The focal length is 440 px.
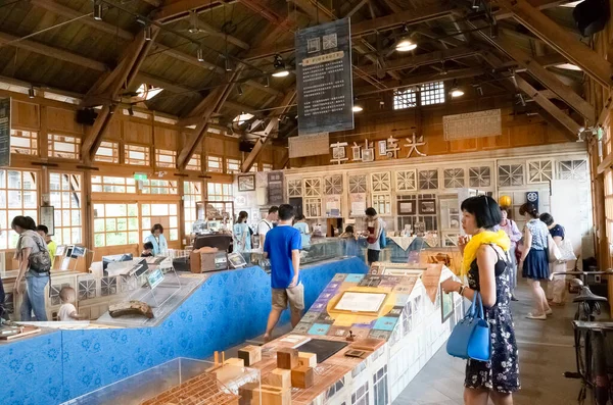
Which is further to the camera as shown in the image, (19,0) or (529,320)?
(19,0)

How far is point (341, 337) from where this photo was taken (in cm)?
335

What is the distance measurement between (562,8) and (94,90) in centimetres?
944

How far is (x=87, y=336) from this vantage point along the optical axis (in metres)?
2.93

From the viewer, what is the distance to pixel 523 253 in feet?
18.5

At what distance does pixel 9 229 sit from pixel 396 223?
30.0 ft

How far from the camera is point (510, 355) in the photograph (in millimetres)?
2404

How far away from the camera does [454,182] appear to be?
38.1 feet

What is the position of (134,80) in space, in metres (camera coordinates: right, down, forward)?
(-4.24, -3.02, 10.80)

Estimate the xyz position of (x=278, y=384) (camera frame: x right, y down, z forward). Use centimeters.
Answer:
(-13, 87, 210)

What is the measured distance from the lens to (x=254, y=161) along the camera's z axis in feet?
50.6

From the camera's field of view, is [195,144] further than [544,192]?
Yes

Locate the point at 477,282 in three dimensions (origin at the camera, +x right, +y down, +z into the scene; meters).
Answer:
(0.95, 0.44, 2.42)

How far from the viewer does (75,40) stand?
9.23 meters

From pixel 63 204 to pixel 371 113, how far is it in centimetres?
976

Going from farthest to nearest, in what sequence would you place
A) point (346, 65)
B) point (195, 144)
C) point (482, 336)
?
1. point (195, 144)
2. point (346, 65)
3. point (482, 336)

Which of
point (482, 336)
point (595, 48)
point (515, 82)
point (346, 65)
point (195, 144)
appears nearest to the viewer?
point (482, 336)

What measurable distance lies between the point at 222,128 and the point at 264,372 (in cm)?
1260

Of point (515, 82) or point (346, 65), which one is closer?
point (346, 65)

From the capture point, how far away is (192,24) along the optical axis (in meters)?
7.45

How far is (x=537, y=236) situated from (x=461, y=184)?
19.5 ft

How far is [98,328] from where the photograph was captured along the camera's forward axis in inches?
119

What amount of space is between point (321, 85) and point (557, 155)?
7653 millimetres
